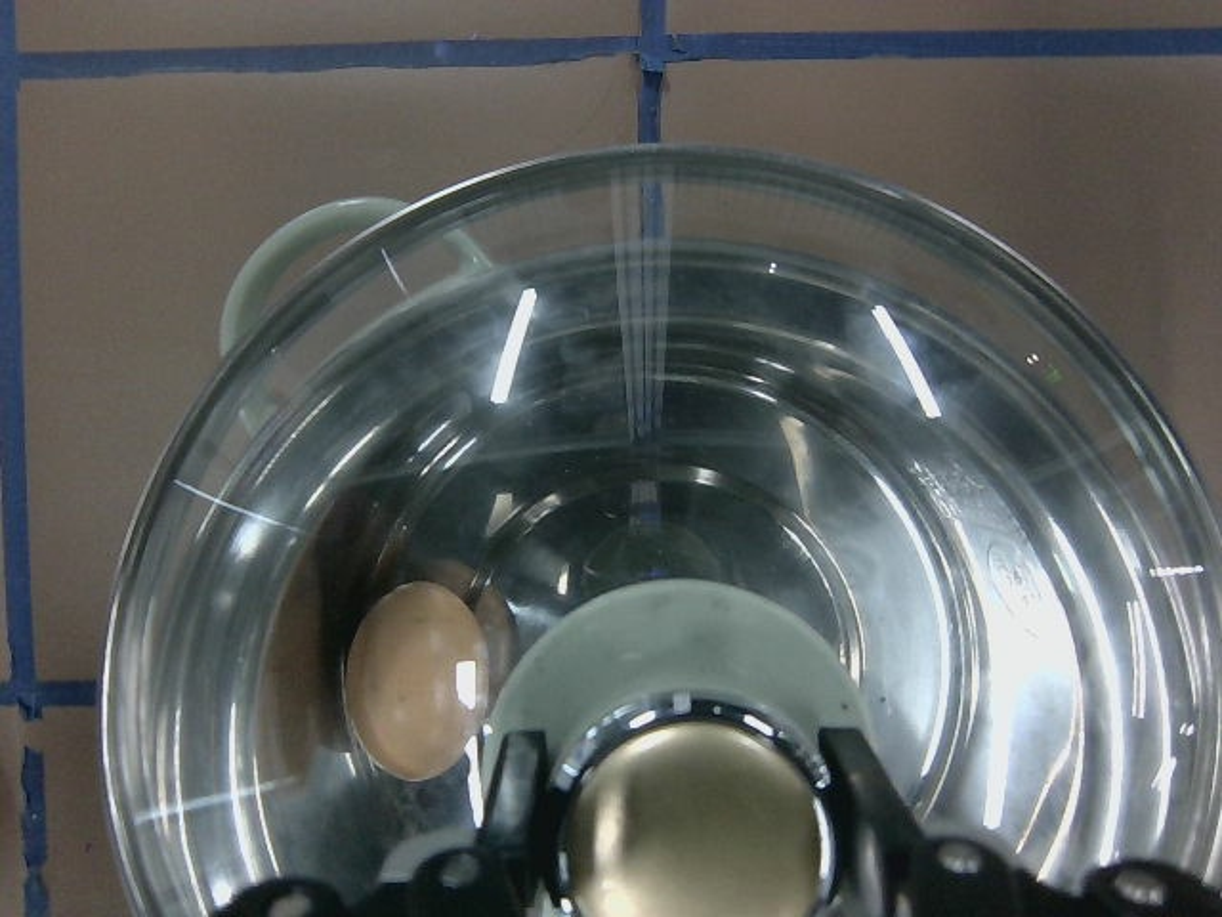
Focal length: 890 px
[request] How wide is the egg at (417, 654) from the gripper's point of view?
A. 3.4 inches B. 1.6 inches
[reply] B
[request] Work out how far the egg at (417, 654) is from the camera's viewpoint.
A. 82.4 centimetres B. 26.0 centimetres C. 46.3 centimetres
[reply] B
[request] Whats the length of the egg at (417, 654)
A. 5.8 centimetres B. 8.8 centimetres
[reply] A
